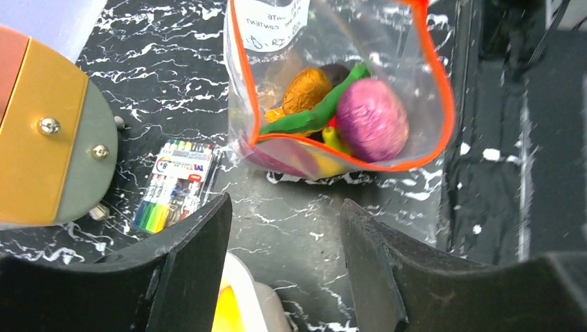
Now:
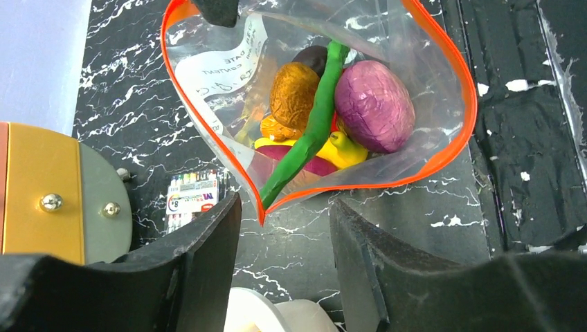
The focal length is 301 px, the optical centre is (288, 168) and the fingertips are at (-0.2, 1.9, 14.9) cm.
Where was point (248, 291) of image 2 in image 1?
[230, 255]
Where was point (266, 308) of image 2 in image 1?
[246, 275]
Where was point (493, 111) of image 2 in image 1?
[467, 169]
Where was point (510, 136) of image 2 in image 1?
[475, 194]
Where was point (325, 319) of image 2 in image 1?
[279, 306]
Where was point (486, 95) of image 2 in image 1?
[466, 155]
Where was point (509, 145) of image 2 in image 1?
[472, 200]
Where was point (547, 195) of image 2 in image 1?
[490, 249]
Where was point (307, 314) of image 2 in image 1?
[264, 296]
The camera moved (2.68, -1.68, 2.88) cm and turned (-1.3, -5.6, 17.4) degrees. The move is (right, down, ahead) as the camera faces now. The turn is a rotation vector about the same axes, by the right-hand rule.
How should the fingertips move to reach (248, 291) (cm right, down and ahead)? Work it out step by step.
In image 1: (230, 255)
Lens distortion: small
Without the rotation = (230, 255) rotated by (1.3, 5.6, -17.4) degrees = (287, 256)
Parallax in x = 287 - 248 = 39 px
Pixels from centre = 287 - 288 = -1 px
Depth = (focal length · move right - pixels from centre · move ahead) / parallax = (301 · 2.68 - (-1) · 2.88) / 39 = (806.68 - (-2.88)) / 39 = 809.56 / 39 = 20.8 cm
Right of the camera = (x - centre x) · depth / focal length = (248 - 288) · 20.8 / 301 = -2.8 cm
Down from the camera = (y - centre y) · depth / focal length = (291 - 168) · 20.8 / 301 = 8.5 cm
From the fingertips = (right, down, depth) - fingertips = (-2.8, 8.5, 20.8) - (-0.2, 1.9, 14.9) = (-2.6, 6.6, 5.9) cm
If I closed now, would that point be between the fingertips? no
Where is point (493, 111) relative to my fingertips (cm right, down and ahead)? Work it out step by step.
In image 1: (467, 169)
Lens distortion: small
Without the rotation = (467, 169) rotated by (1.3, 5.6, -17.4) degrees = (500, 100)
Parallax in y = 100 - 111 = -11 px
Pixels from centre = 100 - 168 = -68 px
Depth = (focal length · move down - pixels from centre · move ahead) / parallax = (301 · (-1.68) - (-68) · 2.88) / (-11) = (-505.68 - (-195.84)) / (-11) = -309.84 / (-11) = 28.2 cm
Right of the camera ≈ 19.5 cm
Down from the camera ≈ -5.5 cm
From the fingertips = (right, down, depth) - fingertips = (19.5, -5.5, 28.2) - (-0.2, 1.9, 14.9) = (19.7, -7.4, 13.3) cm
If I closed now, would that point be between the fingertips? no
